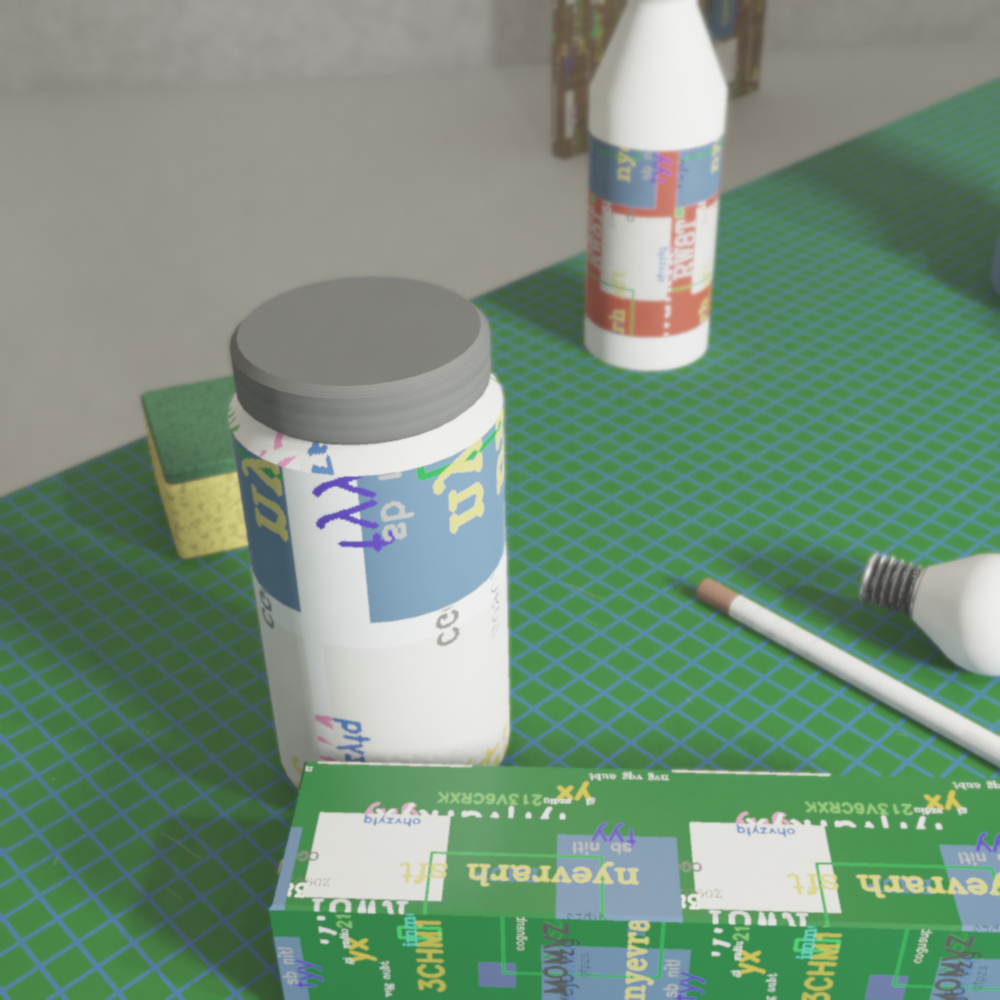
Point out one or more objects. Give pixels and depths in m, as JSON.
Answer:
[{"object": "jar", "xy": [375, 521], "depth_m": 0.299}]

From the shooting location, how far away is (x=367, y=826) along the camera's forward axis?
12.09 inches

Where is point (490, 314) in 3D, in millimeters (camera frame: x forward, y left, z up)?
(617, 4, 87)

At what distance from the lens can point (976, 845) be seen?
0.981ft

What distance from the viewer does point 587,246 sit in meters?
0.56

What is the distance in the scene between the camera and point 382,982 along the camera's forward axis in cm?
30.1

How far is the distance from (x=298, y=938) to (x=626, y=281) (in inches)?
13.08

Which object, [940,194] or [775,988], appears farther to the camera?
[940,194]

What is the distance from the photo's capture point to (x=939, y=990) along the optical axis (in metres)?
0.29

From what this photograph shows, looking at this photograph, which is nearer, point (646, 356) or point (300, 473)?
point (300, 473)

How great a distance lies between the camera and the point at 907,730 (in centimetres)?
38.5

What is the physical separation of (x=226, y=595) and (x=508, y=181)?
8.297 feet

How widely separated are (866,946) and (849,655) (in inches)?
5.13

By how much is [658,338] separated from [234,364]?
295mm

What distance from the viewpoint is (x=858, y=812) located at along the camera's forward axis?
308 mm

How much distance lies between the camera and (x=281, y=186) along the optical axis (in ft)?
9.40

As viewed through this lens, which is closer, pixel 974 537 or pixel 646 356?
pixel 974 537

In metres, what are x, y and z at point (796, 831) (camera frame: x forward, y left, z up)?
(0.303, -0.068, -0.076)
